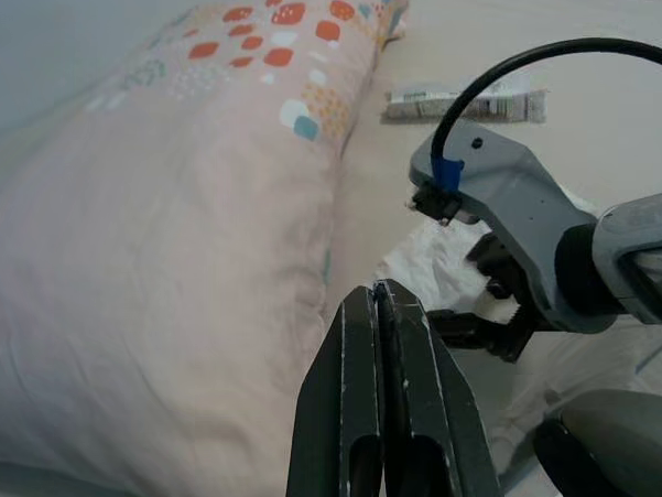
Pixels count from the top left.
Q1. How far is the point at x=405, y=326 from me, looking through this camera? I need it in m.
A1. 0.080 meters.

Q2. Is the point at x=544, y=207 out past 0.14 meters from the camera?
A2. yes

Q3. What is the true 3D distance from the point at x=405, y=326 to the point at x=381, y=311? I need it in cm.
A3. Roughly 1.2 centimeters in a straight line.

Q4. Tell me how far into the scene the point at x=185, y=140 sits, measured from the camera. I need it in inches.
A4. Estimated at 13.2 inches.

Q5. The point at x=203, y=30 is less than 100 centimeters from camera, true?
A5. yes

